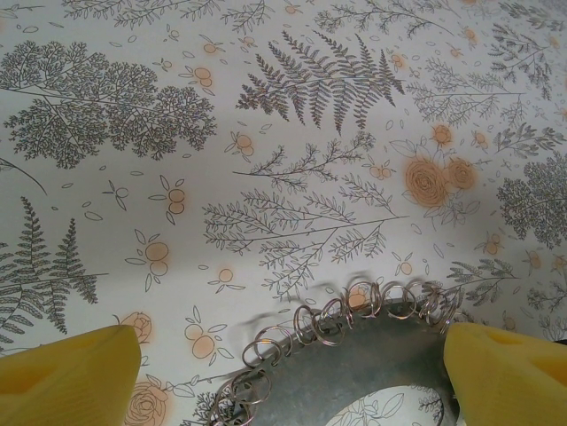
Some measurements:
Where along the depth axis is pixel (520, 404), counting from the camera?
roughly 6.5 cm

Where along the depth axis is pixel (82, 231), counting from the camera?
roughly 19.5 cm

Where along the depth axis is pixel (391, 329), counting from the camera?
roughly 23.3 cm

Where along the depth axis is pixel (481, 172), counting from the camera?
roughly 31.0 cm

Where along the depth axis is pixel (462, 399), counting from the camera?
roughly 8.7 cm

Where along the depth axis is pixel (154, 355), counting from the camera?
roughly 18.7 cm

